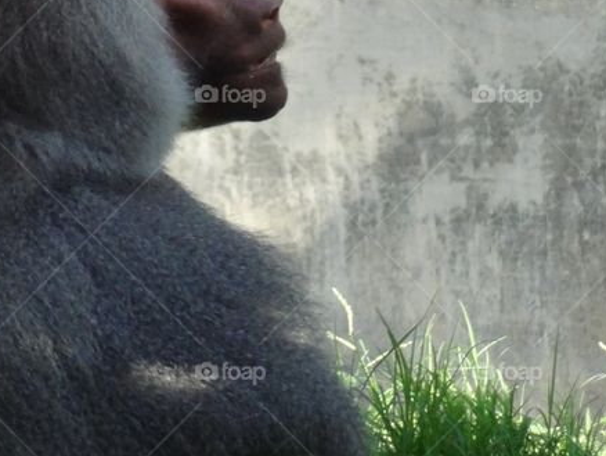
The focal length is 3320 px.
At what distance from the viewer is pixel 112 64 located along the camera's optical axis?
20.6ft

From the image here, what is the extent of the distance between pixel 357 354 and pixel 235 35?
2917 mm

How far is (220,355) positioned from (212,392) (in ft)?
0.24

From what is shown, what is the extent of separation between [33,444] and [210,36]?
115 cm

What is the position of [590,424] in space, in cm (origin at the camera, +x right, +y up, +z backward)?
(78, -53, -905)

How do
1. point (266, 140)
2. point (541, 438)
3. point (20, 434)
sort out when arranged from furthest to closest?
point (266, 140)
point (541, 438)
point (20, 434)

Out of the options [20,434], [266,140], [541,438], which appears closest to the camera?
[20,434]

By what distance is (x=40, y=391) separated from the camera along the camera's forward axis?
5.98 meters

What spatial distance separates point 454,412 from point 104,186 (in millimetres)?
1981

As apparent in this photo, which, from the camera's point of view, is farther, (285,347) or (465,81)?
(465,81)

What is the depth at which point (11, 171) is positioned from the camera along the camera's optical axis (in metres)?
6.09

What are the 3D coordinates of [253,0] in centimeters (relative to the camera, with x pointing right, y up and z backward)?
(-10, 46, -678)

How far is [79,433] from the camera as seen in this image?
6.01 m

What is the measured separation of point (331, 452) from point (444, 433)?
5.50ft

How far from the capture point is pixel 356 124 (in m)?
12.7

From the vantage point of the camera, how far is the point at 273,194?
1264cm

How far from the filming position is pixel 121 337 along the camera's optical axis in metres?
6.02

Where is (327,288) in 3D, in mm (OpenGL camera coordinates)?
(93, -234, -12779)

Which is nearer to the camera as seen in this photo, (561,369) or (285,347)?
(285,347)

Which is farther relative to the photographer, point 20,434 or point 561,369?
point 561,369

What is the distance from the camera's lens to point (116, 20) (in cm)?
631

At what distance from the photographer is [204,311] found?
238 inches

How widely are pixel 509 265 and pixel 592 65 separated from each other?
0.85 meters
